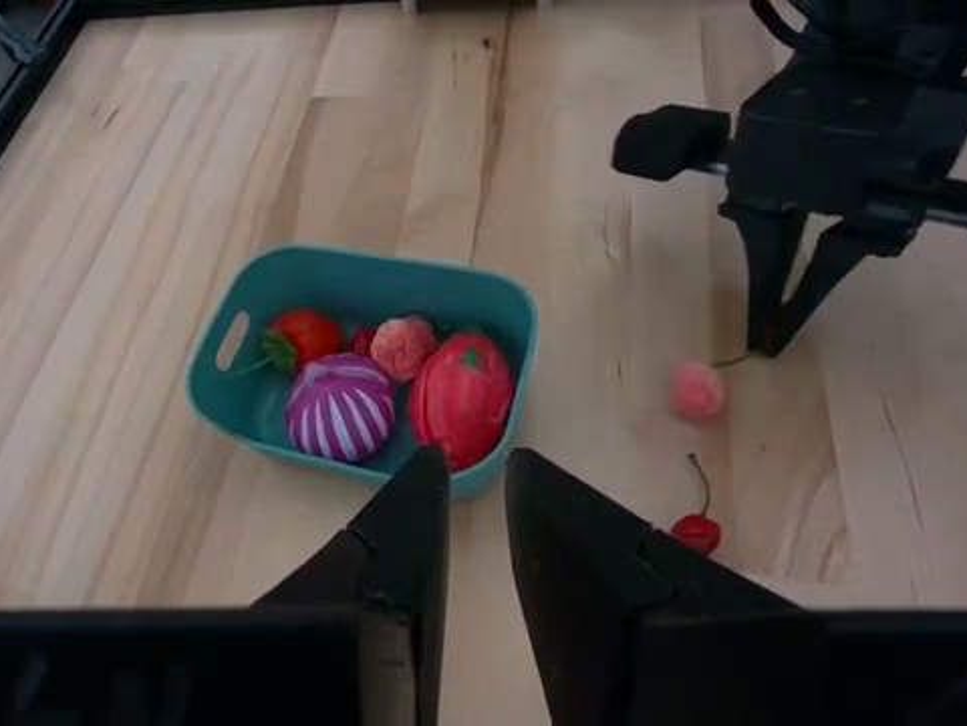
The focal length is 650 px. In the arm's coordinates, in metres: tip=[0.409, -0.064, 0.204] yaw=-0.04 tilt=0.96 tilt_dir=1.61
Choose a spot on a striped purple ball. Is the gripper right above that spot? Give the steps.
Striped purple ball: at (345, 404)
Going straight down, the gripper lands at: (499, 688)
Offset right in the picture ≈ -0.063 m
Offset up in the picture ≈ 0.116 m
Picture right, in the arm's axes = (cos(yaw), sin(yaw)) = (cos(-0.04), sin(-0.04)) = (0.999, -0.040)
Picture up, in the arm's axes = (-sin(yaw), cos(yaw)) = (0.040, 0.999)
Move = offset right × picture right + offset up × picture up = -0.063 × (0.999, -0.040) + 0.116 × (0.040, 0.999) = (-0.058, 0.118) m
New position = tip + move = (0.409, -0.064) + (-0.058, 0.118) = (0.351, 0.054) m
Distance to move = √((-0.058)² + 0.118²) = 0.131 m
Lined up (within 0.02 m)? 0.131 ≥ 0.02, so no
